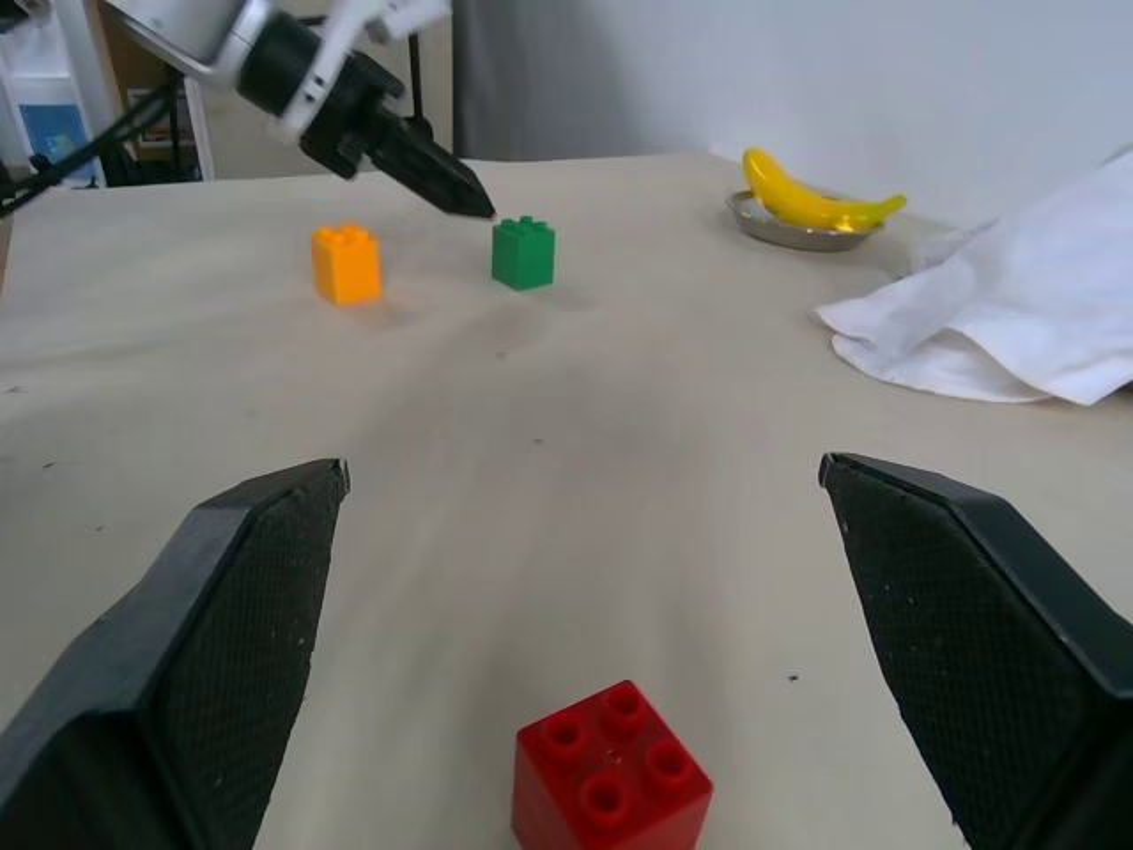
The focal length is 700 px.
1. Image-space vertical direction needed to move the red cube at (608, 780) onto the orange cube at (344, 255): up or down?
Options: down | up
up
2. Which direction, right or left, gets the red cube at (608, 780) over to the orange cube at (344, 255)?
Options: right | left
left
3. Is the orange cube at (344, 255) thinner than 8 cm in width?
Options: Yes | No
Yes
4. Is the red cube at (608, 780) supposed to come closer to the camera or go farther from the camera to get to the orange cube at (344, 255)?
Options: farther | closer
farther
